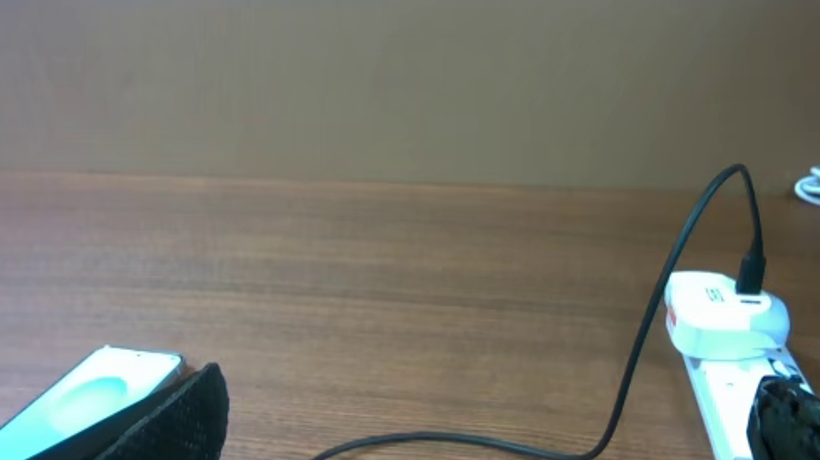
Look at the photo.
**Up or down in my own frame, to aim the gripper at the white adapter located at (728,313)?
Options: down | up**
down

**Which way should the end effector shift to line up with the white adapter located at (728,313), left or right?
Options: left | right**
right

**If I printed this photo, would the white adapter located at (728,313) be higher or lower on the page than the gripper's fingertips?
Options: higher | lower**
higher

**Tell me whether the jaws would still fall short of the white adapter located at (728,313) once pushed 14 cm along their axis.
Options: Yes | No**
Yes

